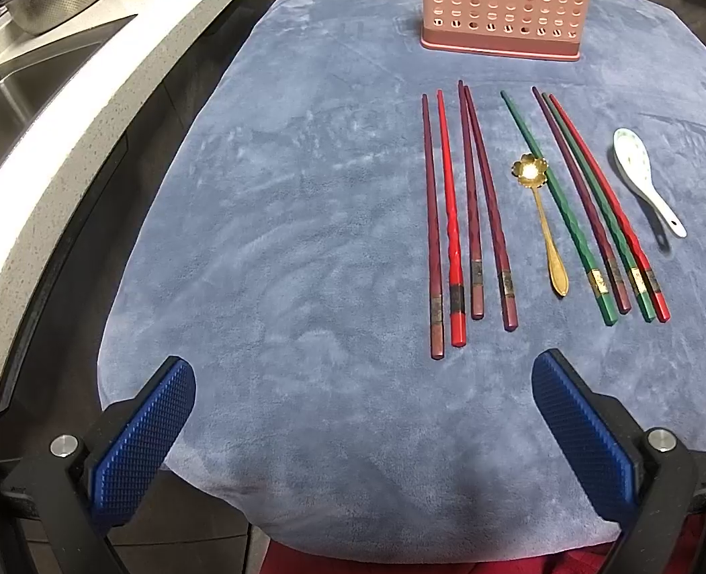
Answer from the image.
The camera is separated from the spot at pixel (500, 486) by 20.1 cm.
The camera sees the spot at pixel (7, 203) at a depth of 25.8 cm.
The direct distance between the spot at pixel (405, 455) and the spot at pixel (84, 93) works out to 43.9 cm.
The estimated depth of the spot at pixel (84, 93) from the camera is 32.9 cm.
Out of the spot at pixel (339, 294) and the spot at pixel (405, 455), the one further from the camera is the spot at pixel (339, 294).
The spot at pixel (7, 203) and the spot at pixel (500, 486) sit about 42.2 cm from each other.
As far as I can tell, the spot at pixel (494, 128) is 32.4 cm from the camera.
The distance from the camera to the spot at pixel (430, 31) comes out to 37.8 cm.
